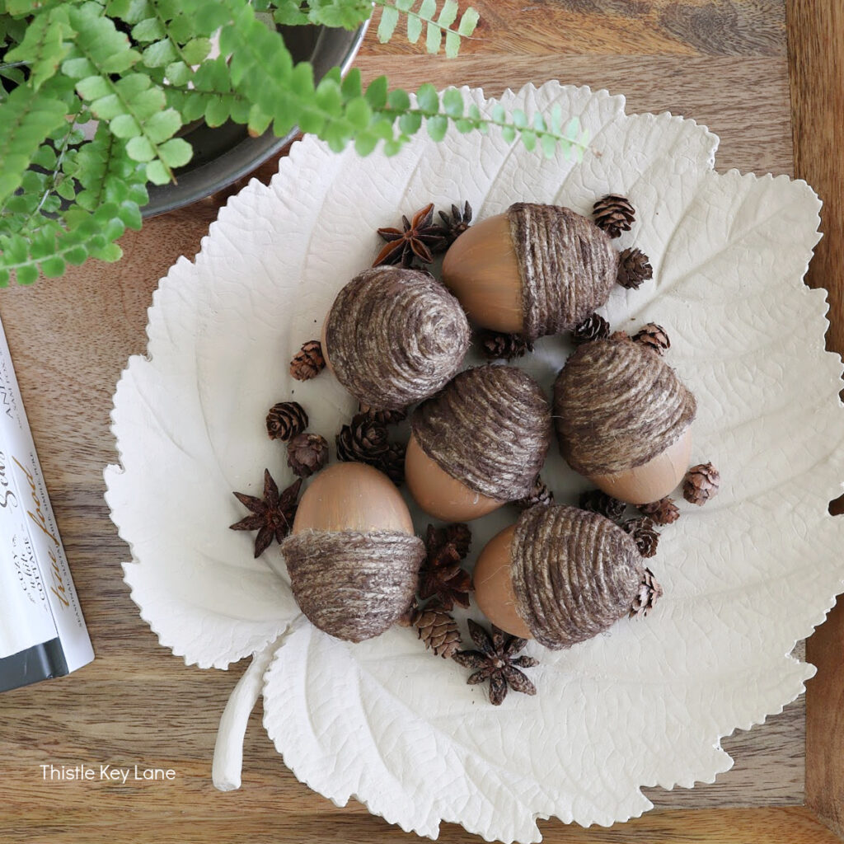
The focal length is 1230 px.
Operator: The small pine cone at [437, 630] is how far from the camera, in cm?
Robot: Approximately 46 centimetres.
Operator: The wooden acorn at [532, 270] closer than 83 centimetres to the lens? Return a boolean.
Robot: true
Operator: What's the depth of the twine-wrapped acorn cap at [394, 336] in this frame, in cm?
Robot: 41 centimetres, roughly.
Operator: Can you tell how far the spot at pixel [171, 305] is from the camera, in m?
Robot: The camera is 0.45 metres from the spot at pixel [171, 305].
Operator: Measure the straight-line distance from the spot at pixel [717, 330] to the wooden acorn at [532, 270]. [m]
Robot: ~0.09 metres
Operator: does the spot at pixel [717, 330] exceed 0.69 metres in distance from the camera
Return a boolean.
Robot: false
